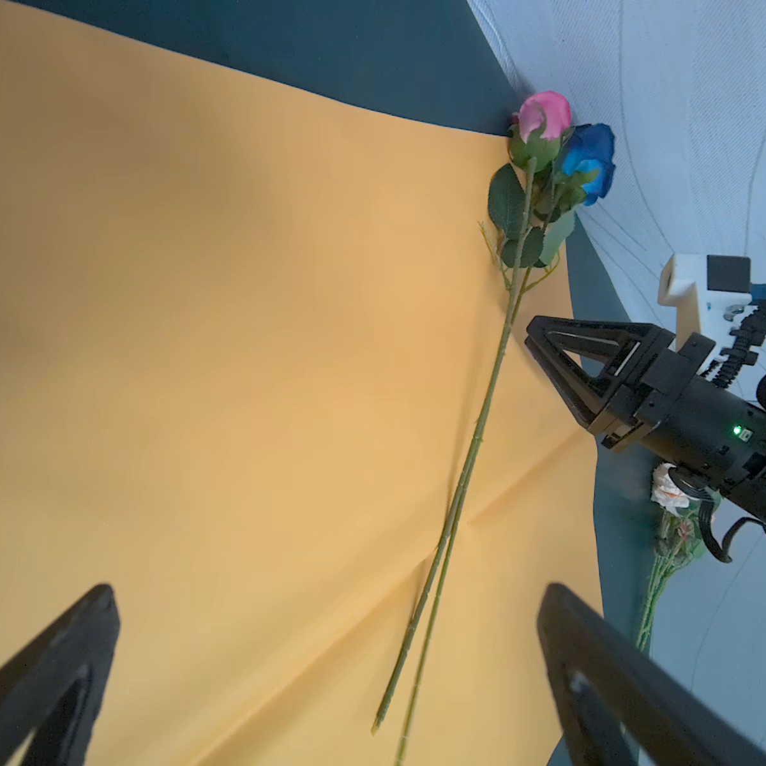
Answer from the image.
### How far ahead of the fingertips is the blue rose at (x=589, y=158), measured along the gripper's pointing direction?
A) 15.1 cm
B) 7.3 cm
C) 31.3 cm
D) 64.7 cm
C

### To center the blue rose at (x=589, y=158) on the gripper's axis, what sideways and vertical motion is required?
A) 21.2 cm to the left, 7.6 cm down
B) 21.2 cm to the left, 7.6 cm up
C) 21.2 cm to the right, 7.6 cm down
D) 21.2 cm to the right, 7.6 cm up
D

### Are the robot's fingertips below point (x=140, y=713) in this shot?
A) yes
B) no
B

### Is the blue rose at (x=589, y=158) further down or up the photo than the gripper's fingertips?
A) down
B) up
B

